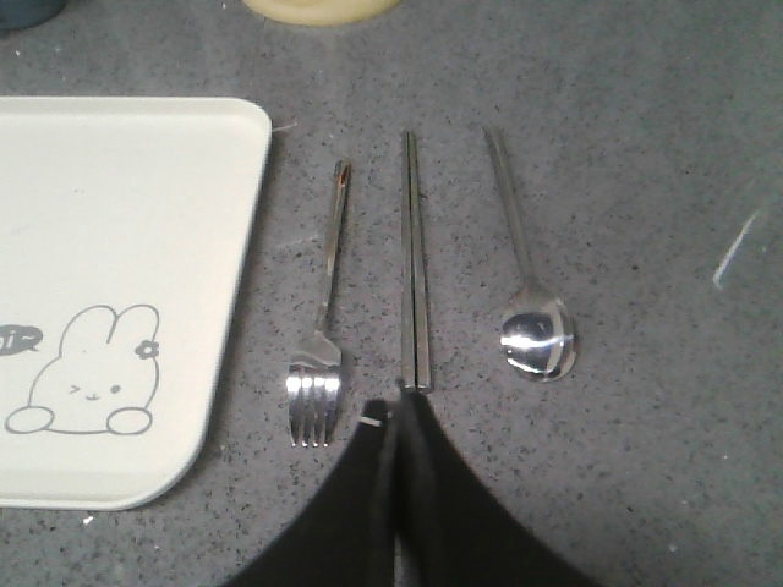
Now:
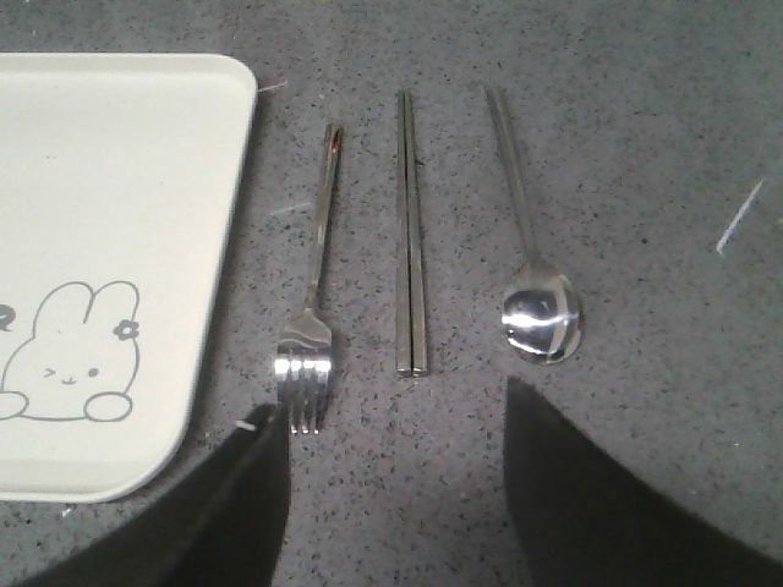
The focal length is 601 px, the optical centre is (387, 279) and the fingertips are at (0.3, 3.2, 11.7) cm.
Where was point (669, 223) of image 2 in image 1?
[658, 251]
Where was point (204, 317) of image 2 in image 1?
[221, 337]
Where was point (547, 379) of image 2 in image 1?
[544, 396]
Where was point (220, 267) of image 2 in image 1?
[236, 291]
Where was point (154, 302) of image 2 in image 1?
[174, 324]
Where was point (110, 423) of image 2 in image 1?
[131, 436]
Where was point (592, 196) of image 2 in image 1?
[585, 226]
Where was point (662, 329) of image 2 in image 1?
[653, 349]
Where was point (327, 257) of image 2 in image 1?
[336, 282]
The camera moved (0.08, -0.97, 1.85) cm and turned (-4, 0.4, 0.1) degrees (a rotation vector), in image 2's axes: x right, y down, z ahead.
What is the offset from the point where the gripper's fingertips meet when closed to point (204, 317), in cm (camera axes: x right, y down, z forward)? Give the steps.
Match in image 1: (221, 337)
Lens distortion: small
Without the rotation = (221, 337) rotated by (4, -0.4, -0.1) degrees = (217, 295)
Parallax in y = 295 - 317 = -22 px
Pixels from centre = 295 - 279 = 16 px
Depth = (focal length * move down - pixels from centre * move ahead) / parallax = (601 * (-0.97) - 16 * 1.85) / (-22) = (-582.97 - 29.6) / (-22) = -612.57 / (-22) = 27.8 cm
Right of the camera = (x - centre x) * depth / focal length = (204 - 387) * 27.8 / 601 = -8.5 cm
Down from the camera = (y - centre y) * depth / focal length = (317 - 279) * 27.8 / 601 = 1.8 cm
Offset = (right, down, depth) - fingertips = (-8.5, 1.8, 27.8) - (0.3, 3.2, 11.7) = (-8.8, -1.4, 16.1) cm
Would the fingertips close on that exact spot? no
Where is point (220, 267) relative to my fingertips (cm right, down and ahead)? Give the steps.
Match in image 1: (236, 291)
Lens distortion: small
Without the rotation = (236, 291) rotated by (4, -0.4, -0.1) degrees = (231, 249)
Parallax in y = 249 - 267 = -18 px
Pixels from centre = 249 - 279 = -30 px
Depth = (focal length * move down - pixels from centre * move ahead) / parallax = (601 * (-0.97) - (-30) * 1.85) / (-18) = (-582.97 - (-55.5)) / (-18) = -527.47 / (-18) = 29.3 cm
Right of the camera = (x - centre x) * depth / focal length = (220 - 387) * 29.3 / 601 = -8.1 cm
Down from the camera = (y - centre y) * depth / focal length = (267 - 279) * 29.3 / 601 = -0.6 cm
Offset = (right, down, depth) - fingertips = (-8.1, -0.6, 29.3) - (0.3, 3.2, 11.7) = (-8.4, -3.8, 17.6) cm
Would the fingertips close on that exact spot? no
